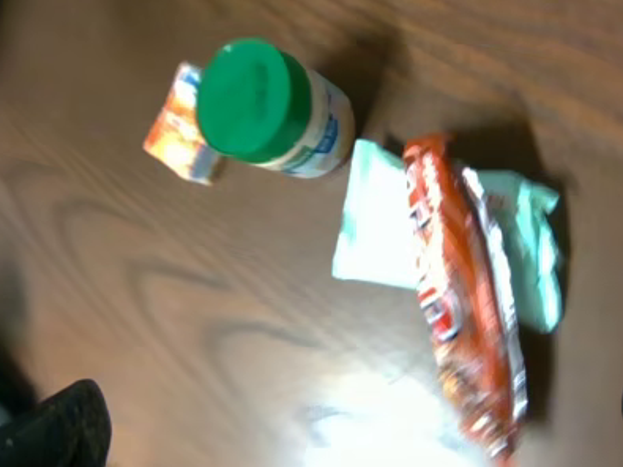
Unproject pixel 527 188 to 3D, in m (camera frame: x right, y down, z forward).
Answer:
(0.112, -0.023, 0.256)

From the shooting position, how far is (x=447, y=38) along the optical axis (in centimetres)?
30.5

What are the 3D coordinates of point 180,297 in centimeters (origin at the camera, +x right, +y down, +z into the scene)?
(-10.0, 4.9, 40.5)

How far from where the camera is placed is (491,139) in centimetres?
28.9

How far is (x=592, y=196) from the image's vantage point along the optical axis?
260 mm

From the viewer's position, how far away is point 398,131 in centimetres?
31.9

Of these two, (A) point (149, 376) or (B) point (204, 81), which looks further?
(A) point (149, 376)

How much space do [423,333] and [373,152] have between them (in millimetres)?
113

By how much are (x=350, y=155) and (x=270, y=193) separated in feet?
0.221

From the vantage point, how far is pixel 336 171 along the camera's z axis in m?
0.340

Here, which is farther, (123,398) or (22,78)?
(22,78)

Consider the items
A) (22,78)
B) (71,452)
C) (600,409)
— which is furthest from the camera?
(22,78)

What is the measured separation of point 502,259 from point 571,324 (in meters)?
0.061

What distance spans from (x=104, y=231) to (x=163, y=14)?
0.618ft

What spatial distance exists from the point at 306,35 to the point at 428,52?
0.303ft

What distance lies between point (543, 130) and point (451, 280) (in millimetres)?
107

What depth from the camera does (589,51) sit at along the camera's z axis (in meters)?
0.264

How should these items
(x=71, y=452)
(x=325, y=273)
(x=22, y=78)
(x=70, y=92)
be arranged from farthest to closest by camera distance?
(x=22, y=78), (x=70, y=92), (x=325, y=273), (x=71, y=452)

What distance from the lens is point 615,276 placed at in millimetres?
253

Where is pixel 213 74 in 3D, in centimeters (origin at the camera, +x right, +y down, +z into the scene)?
(-5.3, -8.7, 28.4)

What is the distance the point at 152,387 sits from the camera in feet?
1.363

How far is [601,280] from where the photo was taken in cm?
25.6

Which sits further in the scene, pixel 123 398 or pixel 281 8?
pixel 123 398
